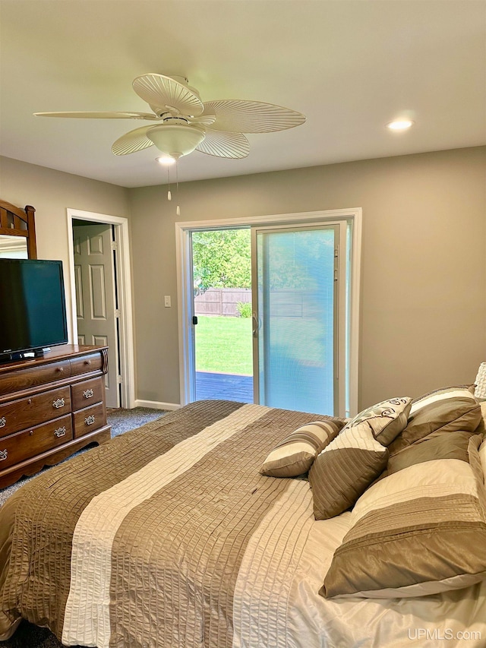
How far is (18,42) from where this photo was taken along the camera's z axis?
182 centimetres

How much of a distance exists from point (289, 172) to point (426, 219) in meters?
1.32

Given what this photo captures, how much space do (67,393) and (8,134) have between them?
197cm

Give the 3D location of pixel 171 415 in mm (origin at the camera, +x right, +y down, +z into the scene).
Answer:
(-445, 569, 2623)

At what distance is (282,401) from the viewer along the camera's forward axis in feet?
14.2

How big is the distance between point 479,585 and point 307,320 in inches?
124

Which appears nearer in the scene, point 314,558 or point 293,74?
point 314,558

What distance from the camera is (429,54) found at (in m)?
1.95

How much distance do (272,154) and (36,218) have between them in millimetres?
2133

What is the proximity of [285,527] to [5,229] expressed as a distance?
3201 mm

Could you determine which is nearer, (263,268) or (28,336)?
(28,336)

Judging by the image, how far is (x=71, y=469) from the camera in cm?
185

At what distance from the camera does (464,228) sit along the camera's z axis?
136 inches

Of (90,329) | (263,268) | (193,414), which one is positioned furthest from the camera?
(90,329)

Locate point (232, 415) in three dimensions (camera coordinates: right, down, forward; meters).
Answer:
(-0.06, 0.57, 2.64)

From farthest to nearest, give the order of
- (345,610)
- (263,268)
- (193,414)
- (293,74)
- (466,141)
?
(263,268) > (466,141) > (193,414) > (293,74) > (345,610)

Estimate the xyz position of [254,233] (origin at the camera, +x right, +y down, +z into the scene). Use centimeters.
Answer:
(12, -90, 424)

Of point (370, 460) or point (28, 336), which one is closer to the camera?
point (370, 460)

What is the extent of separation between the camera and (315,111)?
8.52 ft

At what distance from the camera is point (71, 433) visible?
11.6 ft

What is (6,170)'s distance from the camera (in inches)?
136

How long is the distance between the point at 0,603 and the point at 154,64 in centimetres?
236

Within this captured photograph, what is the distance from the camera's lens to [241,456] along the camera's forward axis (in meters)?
2.03
